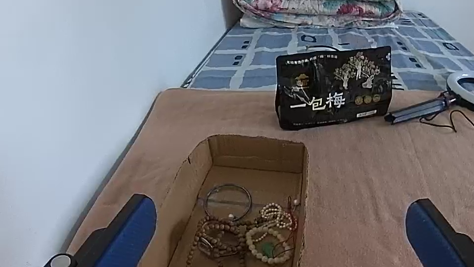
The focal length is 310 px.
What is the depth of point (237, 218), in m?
0.41
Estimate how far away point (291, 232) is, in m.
0.39
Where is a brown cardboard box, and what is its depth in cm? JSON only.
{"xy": [267, 165], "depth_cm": 48.9}
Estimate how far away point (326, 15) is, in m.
1.23
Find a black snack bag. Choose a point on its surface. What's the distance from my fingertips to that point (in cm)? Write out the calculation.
Where the fingertips would meet: at (277, 192), depth ≈ 13.1 cm
Black snack bag: at (322, 87), depth ≈ 57.5 cm
Forward = object depth - fingertip depth = 57.5 - 13.1 = 44.4 cm
Right of the fingertips ≈ 8.4 cm
Down from the fingertips ≈ -8.2 cm
Straight-line distance = √(forward² + right² + down²) = √(44.4² + 8.4² + (-8.2)²) = 45.9 cm
